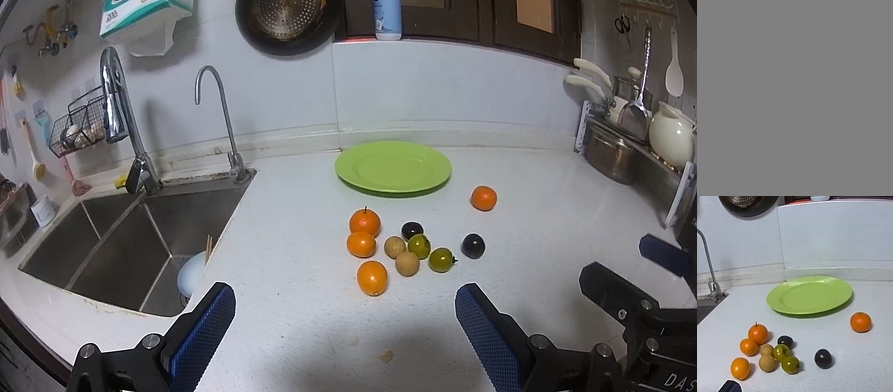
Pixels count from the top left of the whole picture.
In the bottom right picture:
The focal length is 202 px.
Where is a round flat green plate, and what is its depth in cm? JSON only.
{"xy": [789, 303], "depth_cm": 49.3}
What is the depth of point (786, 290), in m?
0.55
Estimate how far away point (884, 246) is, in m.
0.55
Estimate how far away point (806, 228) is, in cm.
54.5
